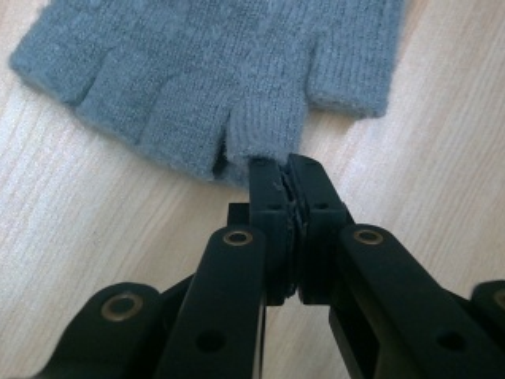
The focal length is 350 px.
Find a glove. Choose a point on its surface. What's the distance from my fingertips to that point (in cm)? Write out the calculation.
Where the fingertips would meet: pixel (274, 175), depth ≈ 10.8 cm
Glove: pixel (194, 75), depth ≈ 11.7 cm
Ahead = object depth - fingertip depth = 11.7 - 10.8 = 0.9 cm
Right of the fingertips ≈ -2.7 cm
Down from the fingertips ≈ -3.5 cm
Distance = sqrt(ahead^2 + right^2 + down^2) = sqrt(0.9^2 + (-2.7)^2 + (-3.5)^2) = 4.5 cm
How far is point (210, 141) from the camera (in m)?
0.11
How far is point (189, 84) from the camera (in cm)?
11.6
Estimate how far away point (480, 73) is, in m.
0.14
